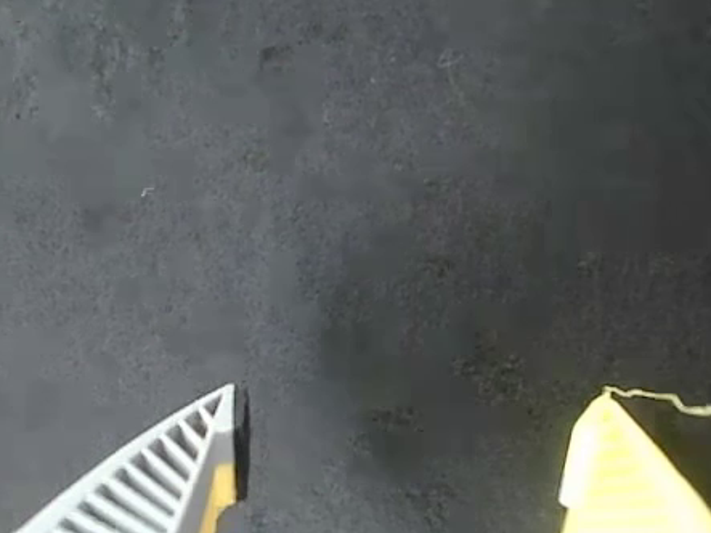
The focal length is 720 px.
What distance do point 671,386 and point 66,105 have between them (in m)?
0.158

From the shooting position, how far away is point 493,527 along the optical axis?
0.482 ft

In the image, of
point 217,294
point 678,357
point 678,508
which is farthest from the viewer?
point 217,294

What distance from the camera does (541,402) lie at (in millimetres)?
147

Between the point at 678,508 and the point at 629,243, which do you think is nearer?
the point at 678,508

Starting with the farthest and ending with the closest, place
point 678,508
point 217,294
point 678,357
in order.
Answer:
point 217,294 > point 678,357 > point 678,508

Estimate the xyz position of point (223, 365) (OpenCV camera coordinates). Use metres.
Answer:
(-0.031, 0.023, 0.169)

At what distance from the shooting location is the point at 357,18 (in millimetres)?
162

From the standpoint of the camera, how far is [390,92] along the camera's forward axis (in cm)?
15.8

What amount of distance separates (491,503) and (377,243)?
2.30 inches

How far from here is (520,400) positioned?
0.486 feet

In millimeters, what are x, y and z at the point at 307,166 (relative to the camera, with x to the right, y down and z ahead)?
(-11, -22, 164)

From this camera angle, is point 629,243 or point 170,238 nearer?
point 629,243

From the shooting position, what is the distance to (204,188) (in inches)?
6.81

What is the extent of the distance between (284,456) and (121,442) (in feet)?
0.152

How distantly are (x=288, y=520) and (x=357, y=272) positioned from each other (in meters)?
0.058

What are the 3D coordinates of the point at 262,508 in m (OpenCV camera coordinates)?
(-0.021, 0.055, 0.162)

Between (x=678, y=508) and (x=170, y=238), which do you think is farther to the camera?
(x=170, y=238)

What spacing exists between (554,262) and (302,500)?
0.243 ft

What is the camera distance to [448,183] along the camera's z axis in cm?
15.3

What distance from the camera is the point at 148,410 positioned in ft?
0.575

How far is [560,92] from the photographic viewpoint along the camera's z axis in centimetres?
14.7

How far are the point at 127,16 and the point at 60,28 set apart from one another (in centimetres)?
2.2
